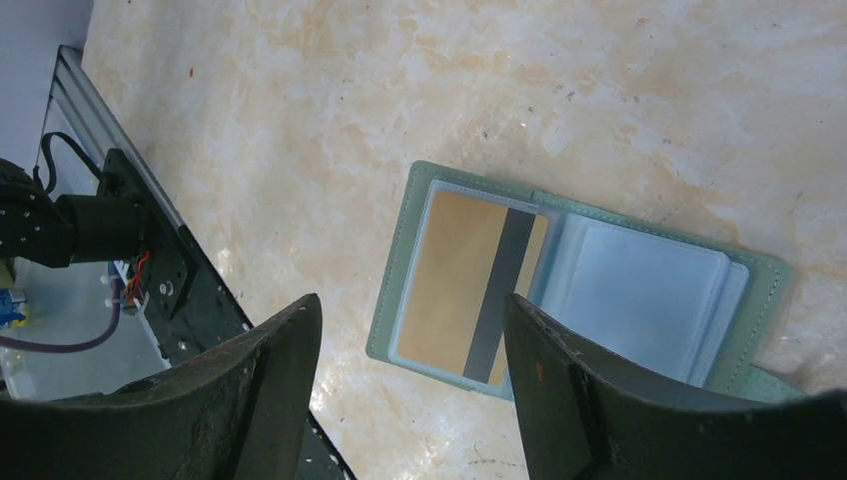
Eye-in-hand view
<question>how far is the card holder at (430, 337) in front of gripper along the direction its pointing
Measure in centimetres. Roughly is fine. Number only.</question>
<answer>2</answer>
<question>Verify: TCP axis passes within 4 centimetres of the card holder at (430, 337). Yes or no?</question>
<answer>No.</answer>
